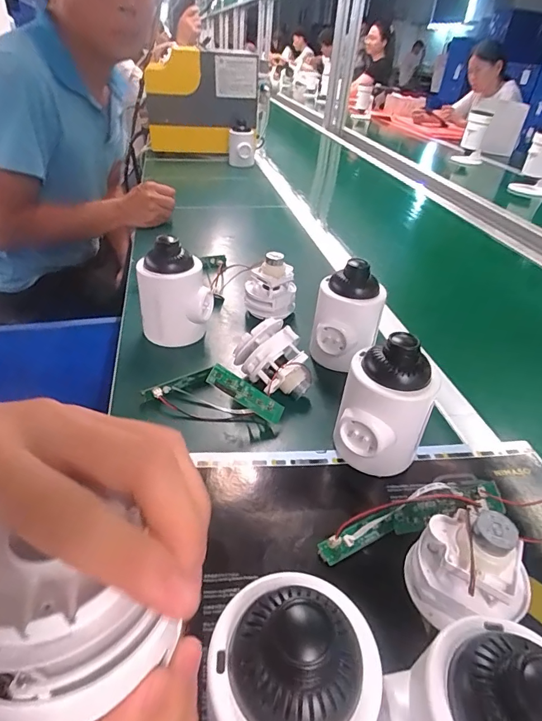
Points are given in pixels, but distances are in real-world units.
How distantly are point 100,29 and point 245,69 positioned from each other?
23.58 inches

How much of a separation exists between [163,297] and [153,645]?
1.245ft

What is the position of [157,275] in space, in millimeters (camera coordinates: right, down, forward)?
(-126, -94, 467)

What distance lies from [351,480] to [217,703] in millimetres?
240

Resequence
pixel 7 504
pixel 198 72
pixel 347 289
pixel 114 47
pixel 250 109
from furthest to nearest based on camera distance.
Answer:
pixel 250 109 → pixel 198 72 → pixel 114 47 → pixel 347 289 → pixel 7 504

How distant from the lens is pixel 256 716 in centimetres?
16.0

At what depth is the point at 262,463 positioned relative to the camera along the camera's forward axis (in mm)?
378

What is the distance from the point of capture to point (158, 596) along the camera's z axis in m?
0.117

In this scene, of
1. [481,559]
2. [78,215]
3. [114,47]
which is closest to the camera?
[481,559]

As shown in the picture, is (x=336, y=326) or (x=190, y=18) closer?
(x=336, y=326)

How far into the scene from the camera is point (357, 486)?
1.257 ft

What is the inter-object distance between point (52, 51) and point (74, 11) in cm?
7.1

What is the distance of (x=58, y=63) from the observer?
70.9 centimetres

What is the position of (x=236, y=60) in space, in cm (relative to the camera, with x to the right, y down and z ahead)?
(-9.5, -83.2, 116.0)

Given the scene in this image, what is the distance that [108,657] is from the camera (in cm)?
12.5

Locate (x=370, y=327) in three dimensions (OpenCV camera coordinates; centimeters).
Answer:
(10.7, -3.6, 45.1)

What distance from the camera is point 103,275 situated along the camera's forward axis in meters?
1.198

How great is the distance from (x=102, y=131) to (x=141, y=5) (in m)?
0.249

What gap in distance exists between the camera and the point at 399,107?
2431 millimetres

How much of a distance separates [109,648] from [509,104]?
2.005 meters

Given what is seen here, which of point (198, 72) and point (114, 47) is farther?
point (198, 72)

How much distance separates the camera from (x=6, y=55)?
2.138 feet
